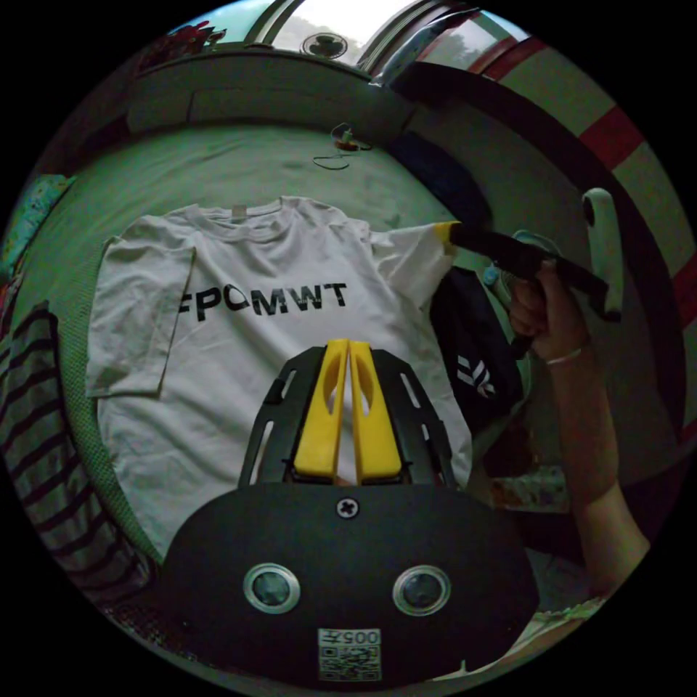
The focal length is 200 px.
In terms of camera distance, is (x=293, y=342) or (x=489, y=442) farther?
(x=489, y=442)

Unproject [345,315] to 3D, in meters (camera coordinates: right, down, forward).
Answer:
(-0.015, -0.079, 0.396)

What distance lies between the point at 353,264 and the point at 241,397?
364 millimetres

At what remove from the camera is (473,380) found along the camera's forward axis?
415 millimetres

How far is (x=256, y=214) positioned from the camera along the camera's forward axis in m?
0.392

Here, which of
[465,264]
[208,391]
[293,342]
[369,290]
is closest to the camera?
[208,391]

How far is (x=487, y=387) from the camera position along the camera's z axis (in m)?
0.417

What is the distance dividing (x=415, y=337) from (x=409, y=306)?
0.237 feet

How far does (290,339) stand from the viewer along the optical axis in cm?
34.1

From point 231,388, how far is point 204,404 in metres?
0.050

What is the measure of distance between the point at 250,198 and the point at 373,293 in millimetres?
437

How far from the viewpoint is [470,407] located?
0.435 metres

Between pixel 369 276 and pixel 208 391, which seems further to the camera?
pixel 369 276

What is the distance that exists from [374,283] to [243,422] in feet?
1.245

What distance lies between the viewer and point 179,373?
0.817ft

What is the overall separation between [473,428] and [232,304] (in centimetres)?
59.3

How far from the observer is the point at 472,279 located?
48.0cm

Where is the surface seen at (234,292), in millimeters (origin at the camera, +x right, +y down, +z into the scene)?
(-204, -109, 311)

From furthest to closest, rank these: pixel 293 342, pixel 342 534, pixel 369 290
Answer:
pixel 369 290 → pixel 293 342 → pixel 342 534

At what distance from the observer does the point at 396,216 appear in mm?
660

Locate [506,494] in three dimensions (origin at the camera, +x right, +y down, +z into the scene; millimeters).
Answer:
(1302, 1170, 1194)

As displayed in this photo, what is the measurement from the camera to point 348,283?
0.425m

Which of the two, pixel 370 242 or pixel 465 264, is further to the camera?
pixel 465 264
